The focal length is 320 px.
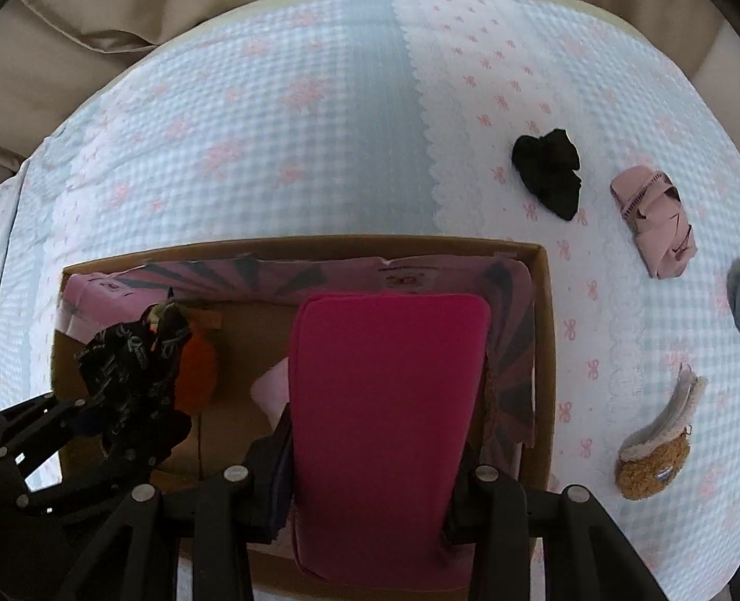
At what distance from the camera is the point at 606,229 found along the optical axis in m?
0.20

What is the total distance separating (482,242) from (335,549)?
122mm

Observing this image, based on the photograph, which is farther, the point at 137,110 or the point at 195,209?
the point at 137,110

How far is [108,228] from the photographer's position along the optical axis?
0.28 m

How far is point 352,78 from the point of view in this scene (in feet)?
0.87

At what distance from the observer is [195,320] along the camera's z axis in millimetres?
213

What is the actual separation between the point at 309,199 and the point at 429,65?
19.6 centimetres

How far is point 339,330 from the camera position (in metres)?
0.08

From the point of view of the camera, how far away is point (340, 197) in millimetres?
240

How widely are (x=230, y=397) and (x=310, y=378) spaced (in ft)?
0.55

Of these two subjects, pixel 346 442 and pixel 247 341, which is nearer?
pixel 346 442

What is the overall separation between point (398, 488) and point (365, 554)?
2.5 cm

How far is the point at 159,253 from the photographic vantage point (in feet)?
0.48

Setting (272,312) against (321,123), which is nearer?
(272,312)

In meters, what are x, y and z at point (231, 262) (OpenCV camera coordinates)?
(-0.069, -0.020, 0.148)

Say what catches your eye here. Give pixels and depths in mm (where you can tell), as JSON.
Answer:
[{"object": "brown fuzzy slipper", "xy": [657, 455]}, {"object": "magenta zip pouch", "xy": [383, 403], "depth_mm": 77}, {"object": "folded pink cloth", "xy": [657, 226]}, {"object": "cardboard box", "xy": [544, 351], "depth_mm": 112}]

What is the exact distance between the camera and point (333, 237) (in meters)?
0.13

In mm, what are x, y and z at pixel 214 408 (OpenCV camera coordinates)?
(-120, 82, 214)
